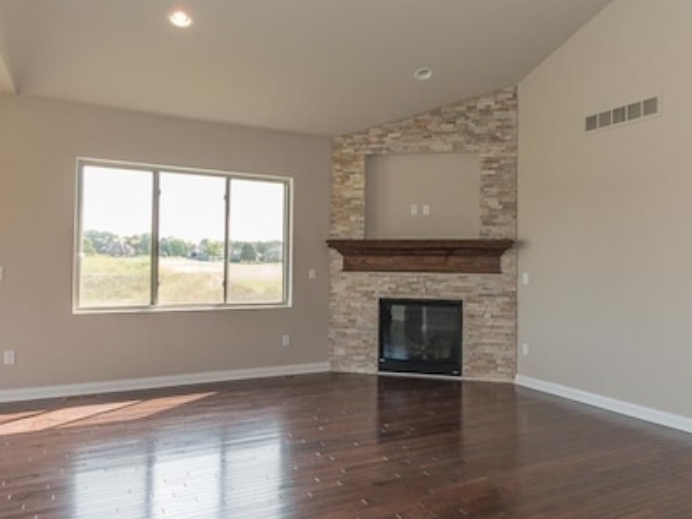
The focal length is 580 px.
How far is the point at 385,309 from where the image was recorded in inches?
275

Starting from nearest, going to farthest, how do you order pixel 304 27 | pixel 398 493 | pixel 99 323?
pixel 398 493 → pixel 304 27 → pixel 99 323

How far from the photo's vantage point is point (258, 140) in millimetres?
6837

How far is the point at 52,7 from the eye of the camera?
15.3 ft

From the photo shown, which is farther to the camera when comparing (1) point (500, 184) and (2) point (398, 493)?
(1) point (500, 184)

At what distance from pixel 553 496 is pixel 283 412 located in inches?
105

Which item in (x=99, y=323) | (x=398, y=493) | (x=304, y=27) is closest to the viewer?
(x=398, y=493)

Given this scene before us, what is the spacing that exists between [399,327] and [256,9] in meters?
3.77

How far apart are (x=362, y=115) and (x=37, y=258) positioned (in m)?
3.56

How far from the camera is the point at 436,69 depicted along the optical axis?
5.92 m

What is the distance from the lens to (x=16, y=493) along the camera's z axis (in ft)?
11.4

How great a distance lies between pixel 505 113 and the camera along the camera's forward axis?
21.2 feet

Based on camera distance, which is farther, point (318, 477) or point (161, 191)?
point (161, 191)

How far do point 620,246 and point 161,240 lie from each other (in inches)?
182

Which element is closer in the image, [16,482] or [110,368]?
[16,482]

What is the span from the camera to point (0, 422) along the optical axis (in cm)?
502

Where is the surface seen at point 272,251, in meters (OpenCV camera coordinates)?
(-0.83, -0.09, 7.01)

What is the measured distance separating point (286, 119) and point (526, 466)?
4.57m

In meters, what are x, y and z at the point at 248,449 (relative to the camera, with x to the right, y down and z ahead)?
(-0.66, 1.32, 4.12)

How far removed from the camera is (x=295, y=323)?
22.9ft

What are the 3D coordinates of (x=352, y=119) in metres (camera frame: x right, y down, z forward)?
(0.10, -1.61, 6.77)

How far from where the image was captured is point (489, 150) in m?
6.53

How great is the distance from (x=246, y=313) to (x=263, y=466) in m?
3.14
